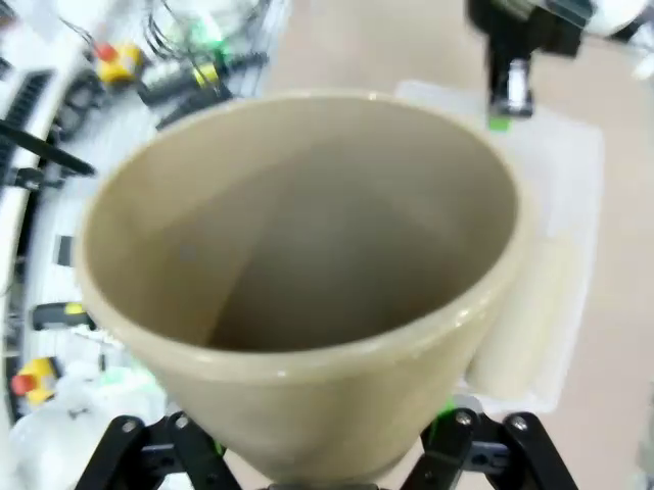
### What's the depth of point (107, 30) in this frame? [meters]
0.656

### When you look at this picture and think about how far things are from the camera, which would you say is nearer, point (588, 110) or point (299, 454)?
point (299, 454)

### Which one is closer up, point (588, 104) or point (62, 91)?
point (588, 104)

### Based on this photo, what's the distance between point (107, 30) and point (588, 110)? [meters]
0.990

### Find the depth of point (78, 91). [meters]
0.629

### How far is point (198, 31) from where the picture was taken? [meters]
0.584

